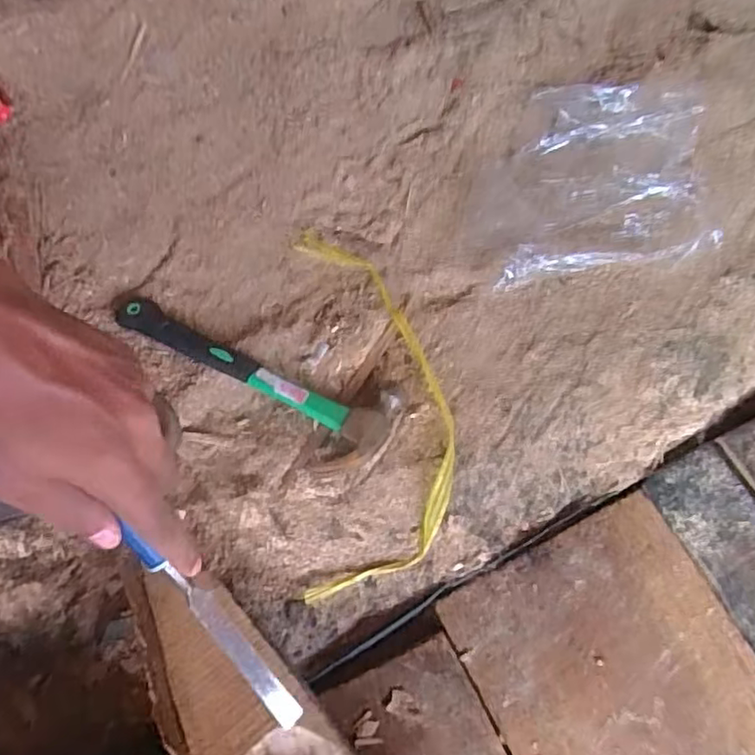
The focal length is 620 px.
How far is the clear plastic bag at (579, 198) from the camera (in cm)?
58.5
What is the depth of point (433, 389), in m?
0.513
